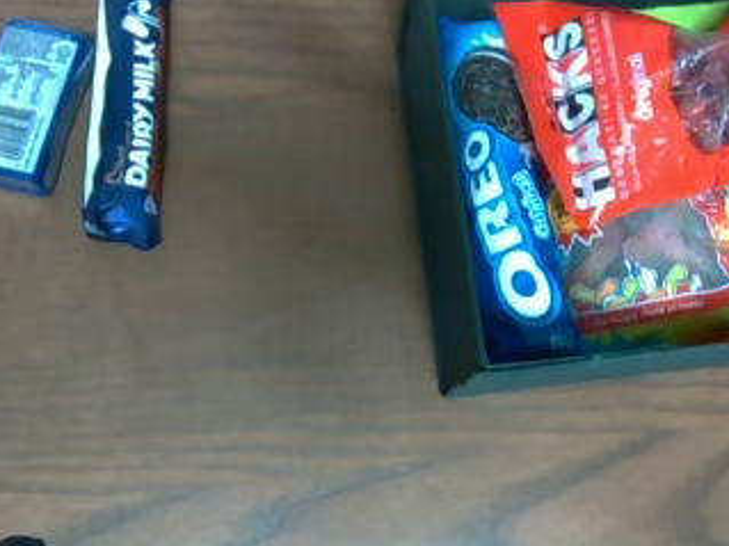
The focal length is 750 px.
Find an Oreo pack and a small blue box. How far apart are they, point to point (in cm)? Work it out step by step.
Oreo pack: pixel (529, 320), depth ~ 31.2 cm
Small blue box: pixel (21, 122), depth ~ 33.5 cm
Offset in the image plane ~ 24.3 cm
Depth offset = 33.5 - 31.2 = 2.3 cm
Straight-line distance = sqrt(offset in the image plane**2 + depth offset**2) = sqrt(24.3**2 + 2.3**2) = 24.4 cm
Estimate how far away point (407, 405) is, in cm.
34.5
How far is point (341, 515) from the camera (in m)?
0.333
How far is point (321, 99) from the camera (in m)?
0.374
